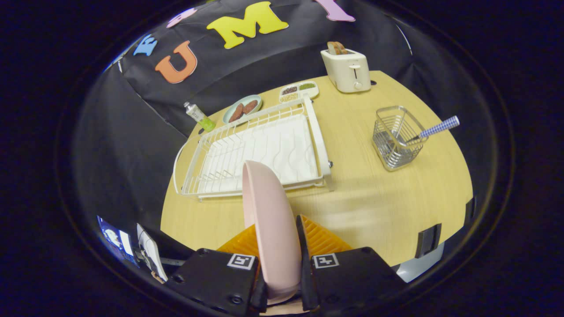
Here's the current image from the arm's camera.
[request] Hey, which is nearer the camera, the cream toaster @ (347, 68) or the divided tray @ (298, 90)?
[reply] The cream toaster, I think.
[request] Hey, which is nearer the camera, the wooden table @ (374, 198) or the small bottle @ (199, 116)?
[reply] The wooden table, I think.
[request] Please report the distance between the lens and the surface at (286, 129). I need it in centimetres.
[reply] It's 38.8 centimetres away.
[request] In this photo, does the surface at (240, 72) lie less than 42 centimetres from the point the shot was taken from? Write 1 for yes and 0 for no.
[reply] 0
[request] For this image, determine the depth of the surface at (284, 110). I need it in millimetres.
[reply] About 455 millimetres.
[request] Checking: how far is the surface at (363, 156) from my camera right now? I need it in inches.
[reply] 10.4 inches.
